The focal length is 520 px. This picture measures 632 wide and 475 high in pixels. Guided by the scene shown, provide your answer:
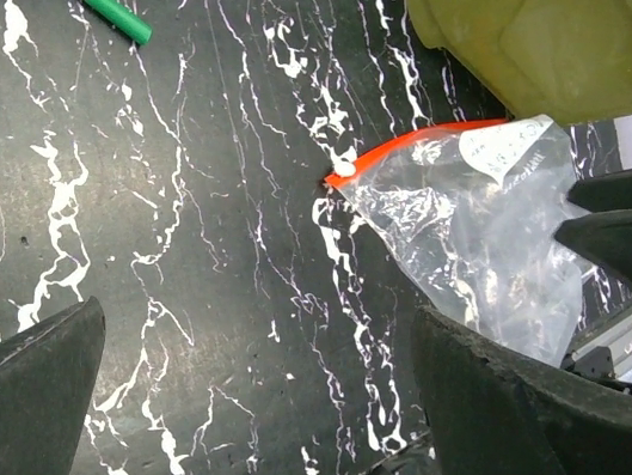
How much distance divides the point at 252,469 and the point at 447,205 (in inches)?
11.17

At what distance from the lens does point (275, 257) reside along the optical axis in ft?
1.175

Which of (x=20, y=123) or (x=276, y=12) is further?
(x=276, y=12)

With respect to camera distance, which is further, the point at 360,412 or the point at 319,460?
the point at 360,412

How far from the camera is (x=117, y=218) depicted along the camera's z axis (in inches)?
11.42

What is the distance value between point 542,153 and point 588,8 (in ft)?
0.443

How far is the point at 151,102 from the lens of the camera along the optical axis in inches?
12.17

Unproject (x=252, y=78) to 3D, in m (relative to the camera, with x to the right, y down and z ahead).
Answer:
(-0.044, -0.110, 0.358)

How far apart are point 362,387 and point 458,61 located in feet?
1.046

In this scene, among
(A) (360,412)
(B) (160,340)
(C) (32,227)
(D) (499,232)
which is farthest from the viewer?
(D) (499,232)

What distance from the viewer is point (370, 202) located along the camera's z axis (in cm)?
42.1

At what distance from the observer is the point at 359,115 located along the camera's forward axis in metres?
0.421

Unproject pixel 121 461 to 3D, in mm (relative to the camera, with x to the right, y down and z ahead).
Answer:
(-110, 127, 280)

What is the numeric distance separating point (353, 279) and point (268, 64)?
0.561ft

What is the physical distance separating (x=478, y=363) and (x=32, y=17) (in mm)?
288

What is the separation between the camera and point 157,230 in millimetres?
305

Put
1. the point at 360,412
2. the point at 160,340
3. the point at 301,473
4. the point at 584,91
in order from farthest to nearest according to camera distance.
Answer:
1. the point at 584,91
2. the point at 360,412
3. the point at 301,473
4. the point at 160,340

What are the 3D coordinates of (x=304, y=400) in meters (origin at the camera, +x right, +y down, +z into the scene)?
(-0.009, 0.115, 0.365)

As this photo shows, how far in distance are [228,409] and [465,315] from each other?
253mm

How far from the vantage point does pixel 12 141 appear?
0.844 feet

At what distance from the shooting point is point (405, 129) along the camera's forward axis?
45.5cm

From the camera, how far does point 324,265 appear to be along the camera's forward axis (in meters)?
0.386
